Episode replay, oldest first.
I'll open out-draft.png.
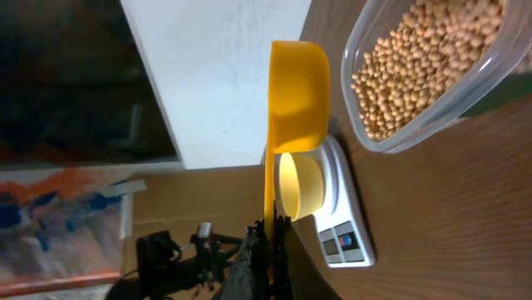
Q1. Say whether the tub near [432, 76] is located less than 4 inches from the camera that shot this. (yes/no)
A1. no

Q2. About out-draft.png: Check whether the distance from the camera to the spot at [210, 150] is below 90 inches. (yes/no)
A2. yes

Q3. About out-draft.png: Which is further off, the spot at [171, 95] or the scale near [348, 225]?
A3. spot at [171, 95]

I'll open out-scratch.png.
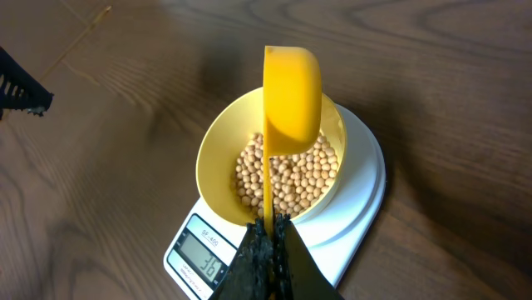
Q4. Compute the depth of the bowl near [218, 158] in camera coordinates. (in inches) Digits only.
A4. 9.3

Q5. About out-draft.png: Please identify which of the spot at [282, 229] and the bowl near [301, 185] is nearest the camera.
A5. spot at [282, 229]

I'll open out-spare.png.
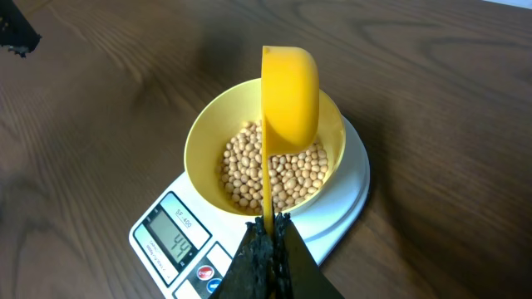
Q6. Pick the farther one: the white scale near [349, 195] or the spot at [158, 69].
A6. spot at [158, 69]

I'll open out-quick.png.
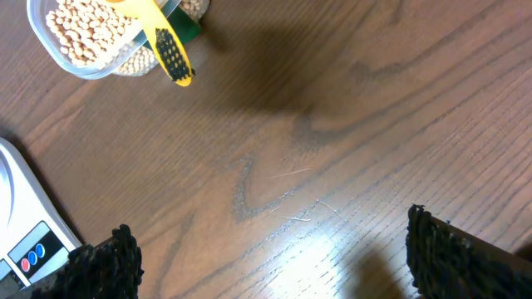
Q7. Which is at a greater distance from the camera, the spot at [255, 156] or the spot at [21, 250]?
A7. spot at [21, 250]

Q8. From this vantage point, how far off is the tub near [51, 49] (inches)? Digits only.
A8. 9.1

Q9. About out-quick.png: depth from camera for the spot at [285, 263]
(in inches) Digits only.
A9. 10.0

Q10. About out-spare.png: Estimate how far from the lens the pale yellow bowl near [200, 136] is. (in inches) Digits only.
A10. 8.7

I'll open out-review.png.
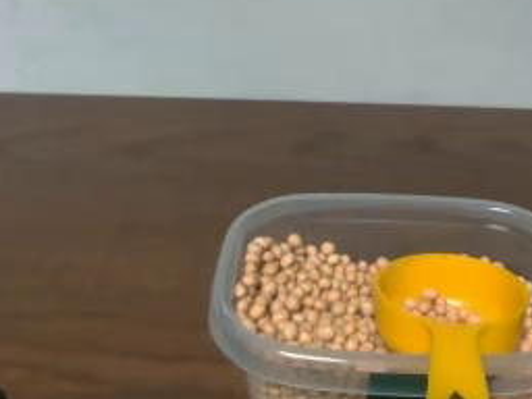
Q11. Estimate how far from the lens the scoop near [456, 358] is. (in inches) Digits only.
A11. 9.0

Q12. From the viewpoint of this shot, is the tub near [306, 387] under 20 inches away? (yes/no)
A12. yes

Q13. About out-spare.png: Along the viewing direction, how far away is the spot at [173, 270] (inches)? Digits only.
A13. 8.9

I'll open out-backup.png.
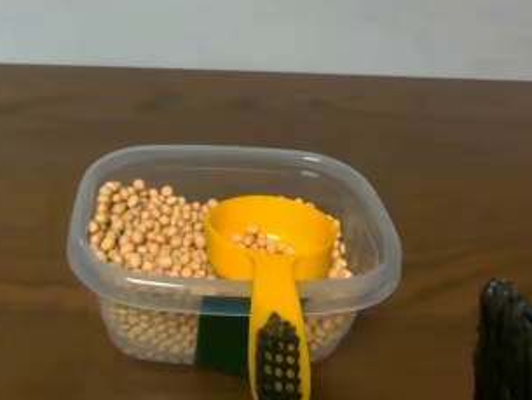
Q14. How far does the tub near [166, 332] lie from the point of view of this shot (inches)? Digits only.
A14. 10.7

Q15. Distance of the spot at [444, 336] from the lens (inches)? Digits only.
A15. 13.6

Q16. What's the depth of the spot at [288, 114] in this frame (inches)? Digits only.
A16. 21.7

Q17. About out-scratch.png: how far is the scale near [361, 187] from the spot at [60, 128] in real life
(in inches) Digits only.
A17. 22.6

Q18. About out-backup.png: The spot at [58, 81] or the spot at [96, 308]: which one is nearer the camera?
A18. spot at [96, 308]

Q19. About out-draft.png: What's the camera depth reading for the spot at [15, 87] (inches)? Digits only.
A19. 34.2

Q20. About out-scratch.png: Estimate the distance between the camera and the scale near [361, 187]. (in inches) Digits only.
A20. 8.1

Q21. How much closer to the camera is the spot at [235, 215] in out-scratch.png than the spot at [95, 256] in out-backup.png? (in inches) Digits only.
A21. 1.6

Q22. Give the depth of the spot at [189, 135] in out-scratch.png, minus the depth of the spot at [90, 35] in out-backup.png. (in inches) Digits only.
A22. -7.9

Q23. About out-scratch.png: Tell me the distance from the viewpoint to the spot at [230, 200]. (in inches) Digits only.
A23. 8.7

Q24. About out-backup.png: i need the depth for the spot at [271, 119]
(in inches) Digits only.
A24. 21.1

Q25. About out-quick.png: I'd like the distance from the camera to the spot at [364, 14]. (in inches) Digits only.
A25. 9.5

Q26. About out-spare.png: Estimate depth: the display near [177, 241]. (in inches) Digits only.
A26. 9.4

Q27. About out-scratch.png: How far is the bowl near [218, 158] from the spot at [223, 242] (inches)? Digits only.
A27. 3.0

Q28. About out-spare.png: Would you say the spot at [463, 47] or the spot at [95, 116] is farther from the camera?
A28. spot at [95, 116]

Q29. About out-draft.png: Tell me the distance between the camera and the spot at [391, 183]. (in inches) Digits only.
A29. 12.6

